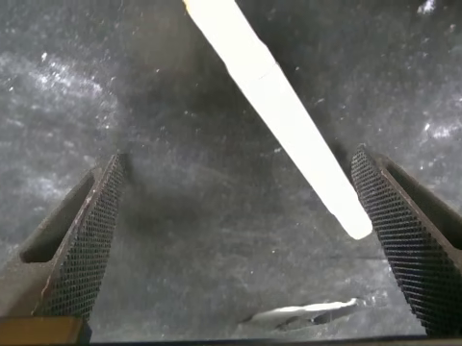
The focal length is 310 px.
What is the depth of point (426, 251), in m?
0.079
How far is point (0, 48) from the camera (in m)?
0.103
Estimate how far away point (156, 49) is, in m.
0.111
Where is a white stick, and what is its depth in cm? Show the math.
Location: (253, 68)
Edge pixels: (267, 123), (299, 101)
Size in the image = √((299 - 267)² + (123 - 101)²) = 39 px
Physical size ≈ 1.6 cm
Depth = focal length × physical size / size in the image = 310 × 1.6 / 39 = 12.7 cm
